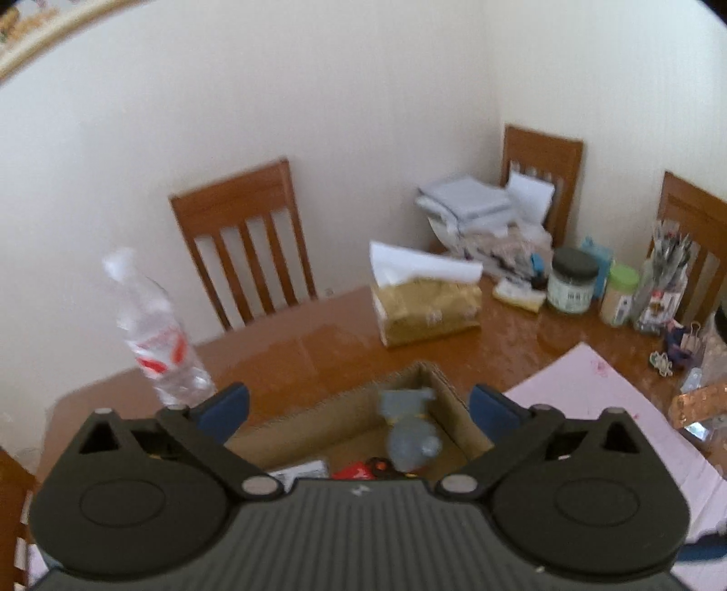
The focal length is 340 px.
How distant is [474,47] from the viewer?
3.432ft

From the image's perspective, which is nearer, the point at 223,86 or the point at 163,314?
the point at 163,314

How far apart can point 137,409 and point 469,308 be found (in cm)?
47.1

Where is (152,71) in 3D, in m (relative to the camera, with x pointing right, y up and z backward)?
(-0.626, 0.707, -0.692)

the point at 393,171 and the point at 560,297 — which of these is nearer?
the point at 560,297

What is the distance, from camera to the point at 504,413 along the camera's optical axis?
0.102 meters

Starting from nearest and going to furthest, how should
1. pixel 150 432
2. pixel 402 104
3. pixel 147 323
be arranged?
pixel 150 432, pixel 147 323, pixel 402 104

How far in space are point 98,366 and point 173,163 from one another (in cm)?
82.5

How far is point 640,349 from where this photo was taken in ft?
1.099

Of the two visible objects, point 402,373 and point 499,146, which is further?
point 499,146

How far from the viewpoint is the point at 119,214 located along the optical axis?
84.8 centimetres

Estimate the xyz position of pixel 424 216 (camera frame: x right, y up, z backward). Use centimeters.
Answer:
(26.2, 36.1, -132.6)

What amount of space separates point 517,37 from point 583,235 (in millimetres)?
835

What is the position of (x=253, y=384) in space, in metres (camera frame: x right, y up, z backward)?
(-0.134, -0.100, -0.408)

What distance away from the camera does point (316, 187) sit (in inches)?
43.24

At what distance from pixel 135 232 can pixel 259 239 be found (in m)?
0.426

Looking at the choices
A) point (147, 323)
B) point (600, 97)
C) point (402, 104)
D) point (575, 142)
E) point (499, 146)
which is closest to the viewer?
point (147, 323)

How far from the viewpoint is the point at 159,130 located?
2.612 ft

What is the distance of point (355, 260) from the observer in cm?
128.7

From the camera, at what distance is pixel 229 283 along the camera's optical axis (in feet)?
3.426

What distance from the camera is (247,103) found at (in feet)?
2.868

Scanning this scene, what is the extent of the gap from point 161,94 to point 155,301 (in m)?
0.892

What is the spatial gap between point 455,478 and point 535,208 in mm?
1275
